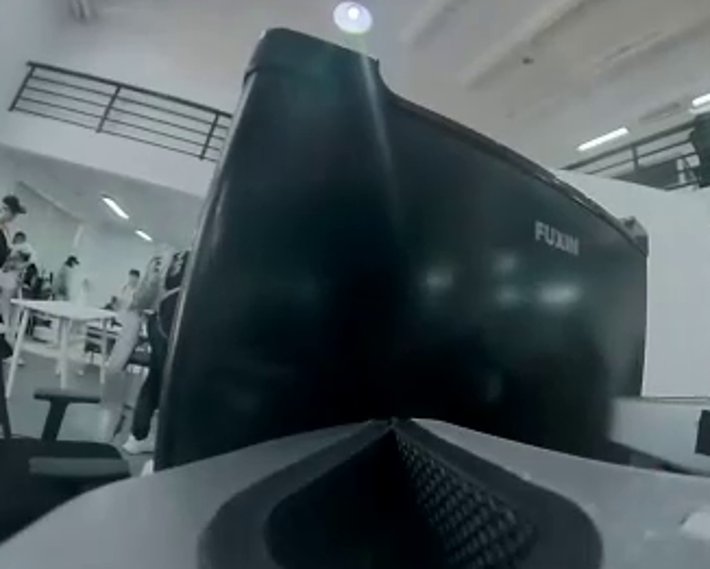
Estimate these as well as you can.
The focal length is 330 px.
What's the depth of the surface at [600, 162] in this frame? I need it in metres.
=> It's roughly 3.481 metres from the lens.
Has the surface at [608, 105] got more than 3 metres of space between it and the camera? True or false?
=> True.
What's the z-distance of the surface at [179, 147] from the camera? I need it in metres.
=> Its depth is about 4.018 metres.
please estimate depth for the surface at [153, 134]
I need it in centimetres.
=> Maybe 386.3 centimetres.
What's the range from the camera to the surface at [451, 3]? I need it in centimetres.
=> Depth: 381.0 centimetres.
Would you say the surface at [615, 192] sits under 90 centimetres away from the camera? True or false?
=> False.
